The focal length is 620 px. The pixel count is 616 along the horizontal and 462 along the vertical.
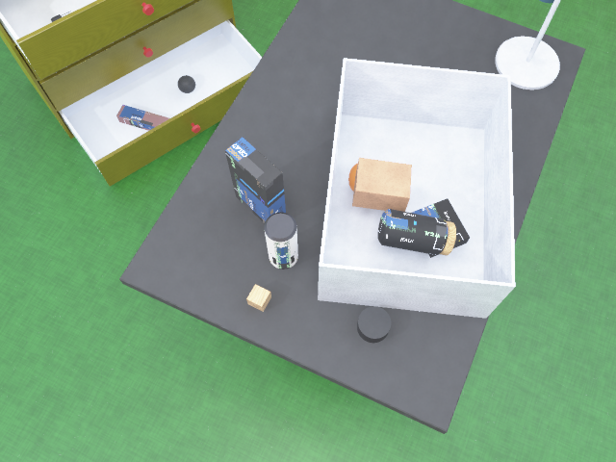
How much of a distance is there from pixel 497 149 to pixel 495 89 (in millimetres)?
112

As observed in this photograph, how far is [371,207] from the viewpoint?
1087 mm

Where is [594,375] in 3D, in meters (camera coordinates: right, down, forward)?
(0.781, 0.395, 1.652)

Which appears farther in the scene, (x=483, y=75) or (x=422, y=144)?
(x=422, y=144)

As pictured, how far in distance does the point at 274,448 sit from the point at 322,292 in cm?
70.6

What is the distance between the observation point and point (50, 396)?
1642 mm

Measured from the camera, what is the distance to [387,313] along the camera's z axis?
1.054 metres

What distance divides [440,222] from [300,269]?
26.3 centimetres

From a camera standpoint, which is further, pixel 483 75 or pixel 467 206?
pixel 467 206

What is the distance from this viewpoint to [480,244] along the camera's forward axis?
1.134 metres

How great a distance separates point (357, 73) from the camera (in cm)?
112.9

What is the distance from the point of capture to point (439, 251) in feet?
3.461

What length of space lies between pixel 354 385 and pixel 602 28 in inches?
69.84

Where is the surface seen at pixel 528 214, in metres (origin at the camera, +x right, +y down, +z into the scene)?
(0.673, -0.051, 1.853)

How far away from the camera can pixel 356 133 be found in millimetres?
1235

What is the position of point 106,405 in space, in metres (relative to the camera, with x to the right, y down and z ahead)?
(-0.522, 0.454, 1.631)

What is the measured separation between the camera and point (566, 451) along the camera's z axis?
61.90 inches

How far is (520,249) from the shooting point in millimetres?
1805

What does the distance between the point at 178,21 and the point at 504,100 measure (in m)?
1.121

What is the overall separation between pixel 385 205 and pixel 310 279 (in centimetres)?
18.9
